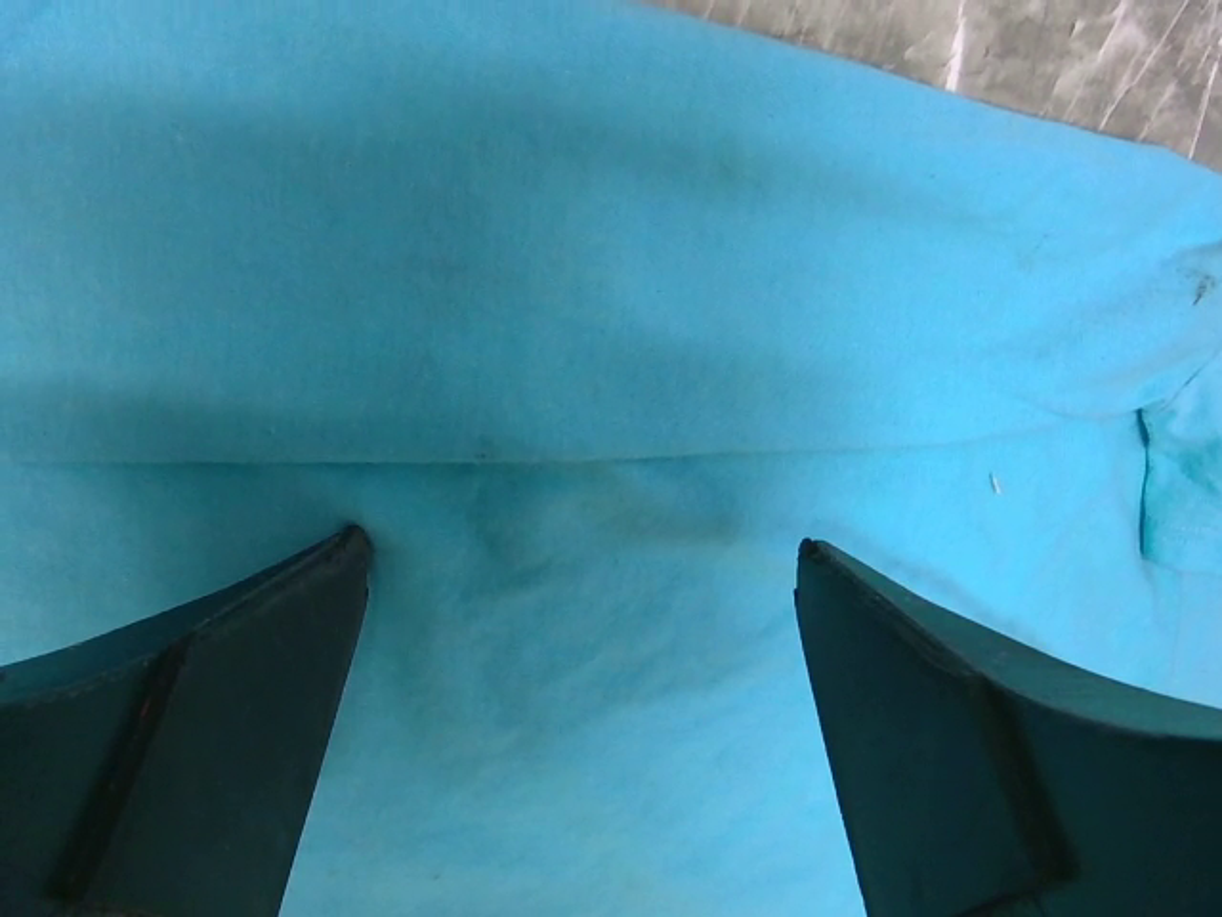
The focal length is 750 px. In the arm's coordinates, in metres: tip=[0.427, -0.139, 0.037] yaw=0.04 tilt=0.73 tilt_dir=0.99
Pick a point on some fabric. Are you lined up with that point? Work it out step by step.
Fabric: pixel (604, 304)
Spot straight below the gripper: (539, 517)
Offset right in the image ≈ 0.015 m
Offset up in the image ≈ 0.046 m
Image right, in the arm's axes = (cos(yaw), sin(yaw)) = (cos(0.04), sin(0.04)) = (0.999, 0.040)
Image up, in the arm's axes = (-sin(yaw), cos(yaw)) = (-0.040, 0.999)
Move = offset right × image right + offset up × image up = 0.015 × (0.999, 0.040) + 0.046 × (-0.040, 0.999) = (0.013, 0.047) m
Target = tip + move = (0.427, -0.139) + (0.013, 0.047) = (0.440, -0.092) m
Distance to move = √(0.013² + 0.047²) = 0.049 m
Lined up (within 0.02 m)? 0.049 ≥ 0.02, so no
